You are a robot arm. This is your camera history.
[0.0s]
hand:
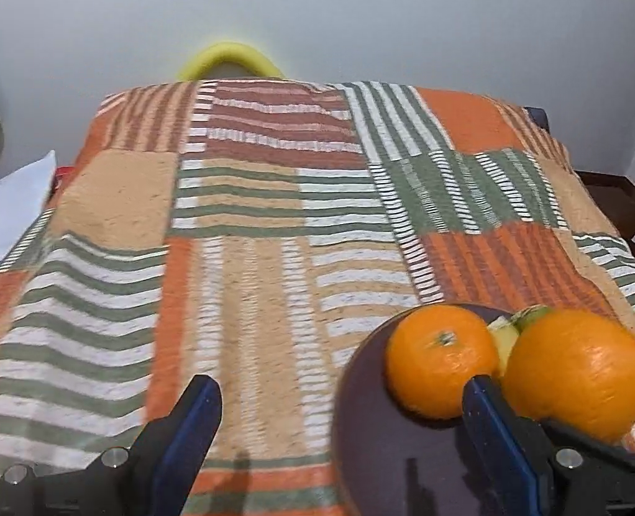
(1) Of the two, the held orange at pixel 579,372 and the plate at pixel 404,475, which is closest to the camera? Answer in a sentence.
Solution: Checking the held orange at pixel 579,372 against the plate at pixel 404,475, the one with less depth is the held orange.
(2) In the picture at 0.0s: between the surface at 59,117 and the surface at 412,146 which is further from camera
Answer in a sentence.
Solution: Of the pair the surface at 59,117 and the surface at 412,146, the one farther out is the surface at 59,117.
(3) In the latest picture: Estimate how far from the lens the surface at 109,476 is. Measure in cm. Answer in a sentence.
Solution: From the lens, the surface at 109,476 is about 6.4 cm away.
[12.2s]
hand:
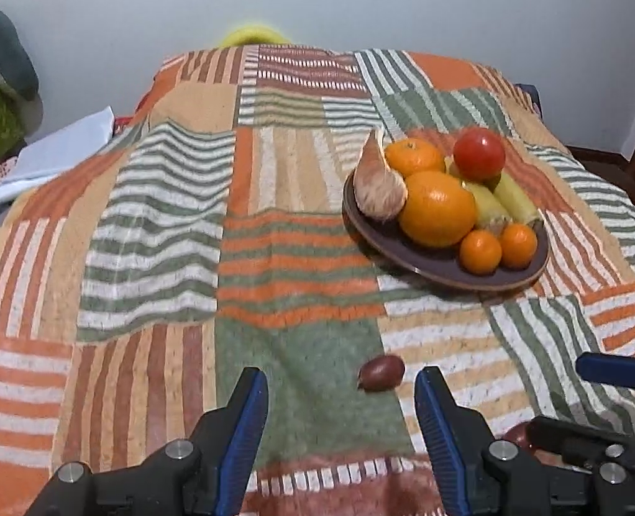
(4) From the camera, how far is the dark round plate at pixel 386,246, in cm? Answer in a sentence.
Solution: The distance from the camera to the dark round plate at pixel 386,246 is 28.8 cm.
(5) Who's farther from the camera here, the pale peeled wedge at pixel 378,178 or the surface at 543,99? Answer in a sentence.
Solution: Between the pale peeled wedge at pixel 378,178 and the surface at 543,99, the one lying at greater depth is the surface at 543,99.
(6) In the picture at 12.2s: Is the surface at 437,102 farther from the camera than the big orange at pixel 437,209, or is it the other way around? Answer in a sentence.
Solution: Between the surface at 437,102 and the big orange at pixel 437,209, the more distant from the lens is the surface at 437,102.
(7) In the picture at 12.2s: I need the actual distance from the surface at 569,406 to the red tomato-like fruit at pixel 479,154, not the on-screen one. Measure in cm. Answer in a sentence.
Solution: The surface at 569,406 and the red tomato-like fruit at pixel 479,154 are 22.2 cm apart.
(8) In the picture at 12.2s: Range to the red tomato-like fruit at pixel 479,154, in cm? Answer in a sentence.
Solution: From where the picture was taken, the red tomato-like fruit at pixel 479,154 is about 31.1 cm away.
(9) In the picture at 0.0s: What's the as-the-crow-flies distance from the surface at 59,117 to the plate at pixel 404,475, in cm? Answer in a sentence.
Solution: A straight line from the surface at 59,117 to the plate at pixel 404,475 would be 142.7 cm long.
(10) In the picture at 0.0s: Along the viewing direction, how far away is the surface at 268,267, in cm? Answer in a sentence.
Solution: Seen from the camera, the surface at 268,267 lies at a depth of 29.8 cm.
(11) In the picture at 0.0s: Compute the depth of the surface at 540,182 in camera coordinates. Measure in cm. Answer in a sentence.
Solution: In camera coordinates, the surface at 540,182 has a depth of 38.6 cm.
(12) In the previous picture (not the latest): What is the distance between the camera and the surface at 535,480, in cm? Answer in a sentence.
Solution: Measured from the camera, the surface at 535,480 is 6.1 cm away.
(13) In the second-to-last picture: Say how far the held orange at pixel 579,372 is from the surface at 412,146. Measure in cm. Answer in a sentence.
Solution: distance from the held orange at pixel 579,372 to the surface at 412,146 is roughly 36.3 cm
